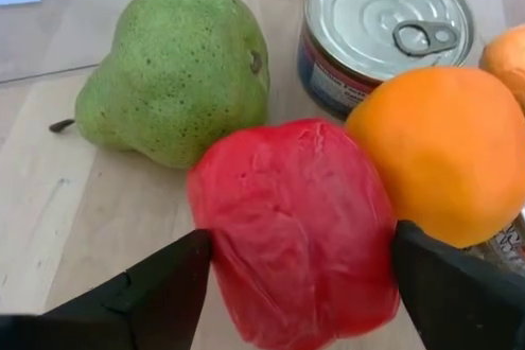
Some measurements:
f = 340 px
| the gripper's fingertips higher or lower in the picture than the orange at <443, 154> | lower |
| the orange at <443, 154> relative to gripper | 0.045 m right; 0.026 m up; 0.006 m forward |
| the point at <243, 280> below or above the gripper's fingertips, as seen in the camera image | below |
